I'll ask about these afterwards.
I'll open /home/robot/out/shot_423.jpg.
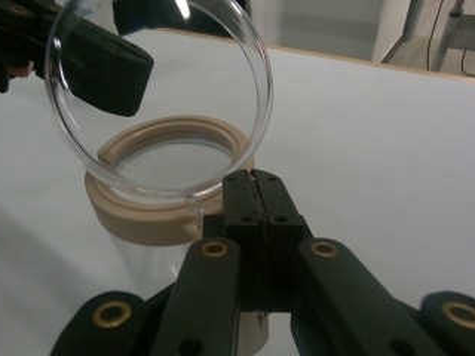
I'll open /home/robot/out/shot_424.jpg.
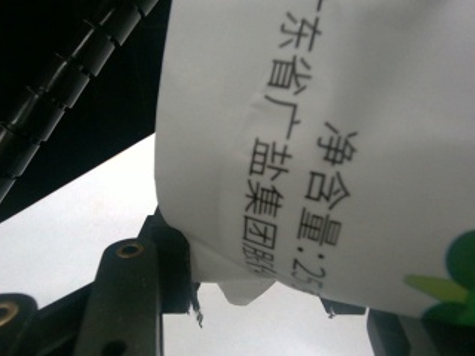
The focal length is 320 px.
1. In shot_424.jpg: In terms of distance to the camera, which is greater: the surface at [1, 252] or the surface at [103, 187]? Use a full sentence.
Between the surface at [1, 252] and the surface at [103, 187], the one lying at greater depth is the surface at [103, 187].
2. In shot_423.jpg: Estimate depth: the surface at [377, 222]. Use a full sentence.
In camera coordinates, the surface at [377, 222] has a depth of 0.238 meters.
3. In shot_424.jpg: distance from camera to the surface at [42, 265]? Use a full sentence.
The image puts the surface at [42, 265] at a depth of 0.293 meters.
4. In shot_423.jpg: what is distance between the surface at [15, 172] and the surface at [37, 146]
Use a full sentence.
The Euclidean distance from the surface at [15, 172] to the surface at [37, 146] measures 0.045 meters.
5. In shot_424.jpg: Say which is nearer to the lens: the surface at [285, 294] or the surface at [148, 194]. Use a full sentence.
Between the surface at [285, 294] and the surface at [148, 194], the one more in the foreground is the surface at [285, 294].
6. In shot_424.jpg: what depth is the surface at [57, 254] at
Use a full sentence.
The surface at [57, 254] sits 0.305 meters from the camera.
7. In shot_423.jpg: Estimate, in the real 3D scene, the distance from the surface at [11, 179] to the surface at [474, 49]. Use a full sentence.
The real-world distance between the surface at [11, 179] and the surface at [474, 49] is approximately 1.786 meters.
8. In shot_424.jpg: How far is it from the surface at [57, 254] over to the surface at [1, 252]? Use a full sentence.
Between the surface at [57, 254] and the surface at [1, 252], the distance is 0.061 meters.
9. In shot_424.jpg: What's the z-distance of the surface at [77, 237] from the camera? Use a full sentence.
The camera sees the surface at [77, 237] at a depth of 0.326 meters.
